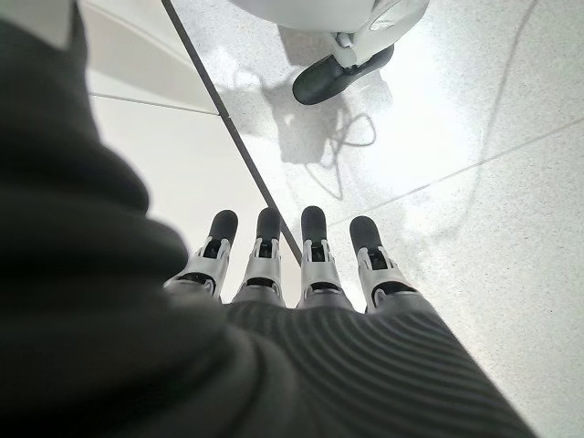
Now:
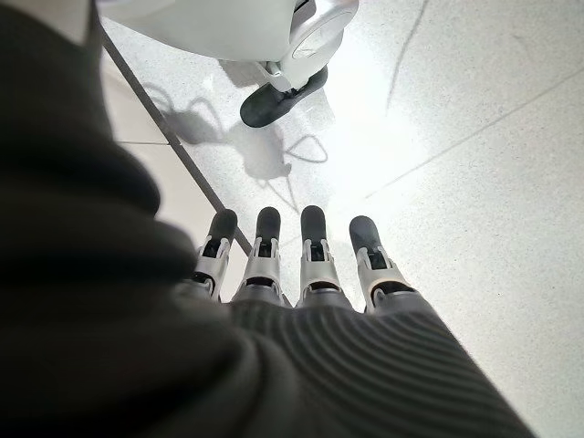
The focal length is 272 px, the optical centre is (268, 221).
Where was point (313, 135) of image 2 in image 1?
[368, 117]
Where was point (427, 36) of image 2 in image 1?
[513, 16]
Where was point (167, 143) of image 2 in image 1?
[217, 114]
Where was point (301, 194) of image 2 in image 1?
[346, 179]
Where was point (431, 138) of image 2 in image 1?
[502, 131]
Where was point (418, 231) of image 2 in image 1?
[471, 232]
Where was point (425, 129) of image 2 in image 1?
[498, 120]
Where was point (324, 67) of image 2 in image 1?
[391, 45]
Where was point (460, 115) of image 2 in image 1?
[540, 108]
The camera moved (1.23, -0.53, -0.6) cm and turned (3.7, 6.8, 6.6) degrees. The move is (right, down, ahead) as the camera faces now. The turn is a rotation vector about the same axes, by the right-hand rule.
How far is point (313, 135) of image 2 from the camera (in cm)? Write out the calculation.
Same point in image 1: (368, 117)
Lens distortion: small
Without the rotation = (368, 117) rotated by (-3.7, -6.8, -6.6) degrees = (320, 131)
Parallax in x = 320 - 313 = 7 px, too small to triangulate
Depth ~ 54.3 cm
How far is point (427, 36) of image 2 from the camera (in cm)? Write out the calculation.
Same point in image 1: (513, 16)
Lens distortion: too large to triangulate
Depth ~ 47.3 cm
